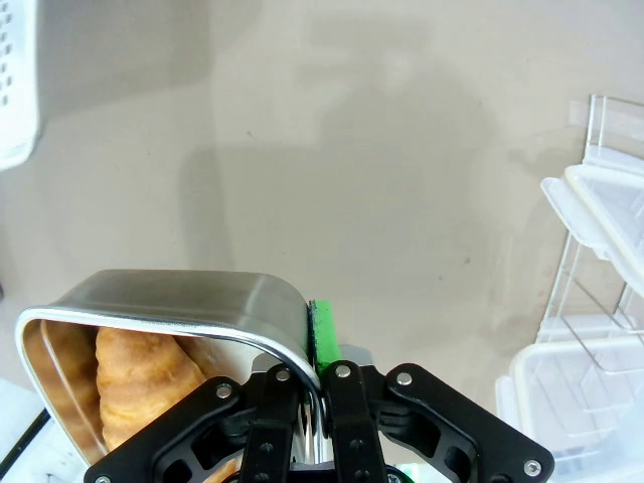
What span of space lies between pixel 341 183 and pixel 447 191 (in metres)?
0.08

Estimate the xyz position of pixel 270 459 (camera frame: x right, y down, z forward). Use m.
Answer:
(-0.013, 0.048, 0.074)

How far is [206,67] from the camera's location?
0.24 meters

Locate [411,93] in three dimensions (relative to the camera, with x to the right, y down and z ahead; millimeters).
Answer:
(59, -106, 233)

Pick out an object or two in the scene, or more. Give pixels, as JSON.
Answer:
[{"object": "croissant", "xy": [141, 382]}]

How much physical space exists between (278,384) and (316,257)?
18.8 centimetres

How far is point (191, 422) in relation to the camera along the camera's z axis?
8.7cm

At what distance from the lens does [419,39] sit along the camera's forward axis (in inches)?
8.56

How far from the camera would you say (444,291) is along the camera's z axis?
287 mm

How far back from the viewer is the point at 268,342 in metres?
0.10

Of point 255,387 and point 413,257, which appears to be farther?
point 413,257

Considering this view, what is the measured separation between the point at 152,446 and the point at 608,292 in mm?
368

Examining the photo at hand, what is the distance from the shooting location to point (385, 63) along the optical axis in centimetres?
22.6

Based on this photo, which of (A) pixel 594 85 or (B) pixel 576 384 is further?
(B) pixel 576 384

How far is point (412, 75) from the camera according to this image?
0.748ft

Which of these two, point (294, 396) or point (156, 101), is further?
point (156, 101)

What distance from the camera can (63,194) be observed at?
0.29 meters

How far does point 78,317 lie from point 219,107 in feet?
0.62
